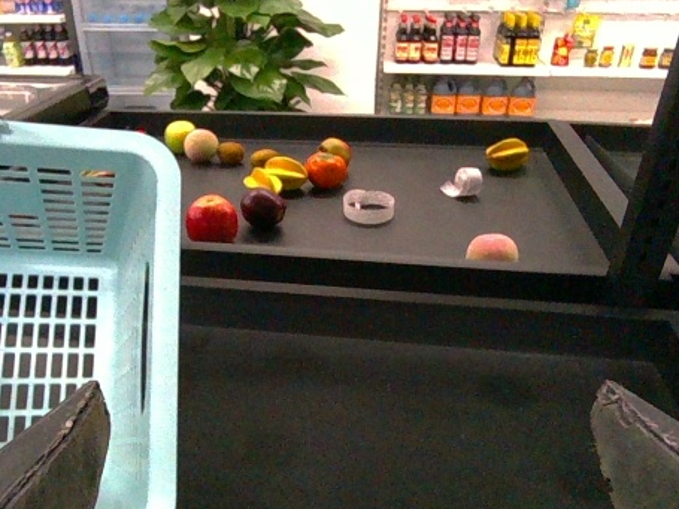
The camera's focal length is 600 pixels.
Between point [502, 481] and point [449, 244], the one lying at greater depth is point [449, 244].
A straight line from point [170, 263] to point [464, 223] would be 83.4 cm long.
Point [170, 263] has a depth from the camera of 38.6 cm.
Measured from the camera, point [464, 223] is 114.3 cm away.
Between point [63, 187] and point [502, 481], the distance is 50.7 cm.
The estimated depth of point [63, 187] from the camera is 42.7 cm.
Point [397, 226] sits 113.1 cm from the camera.
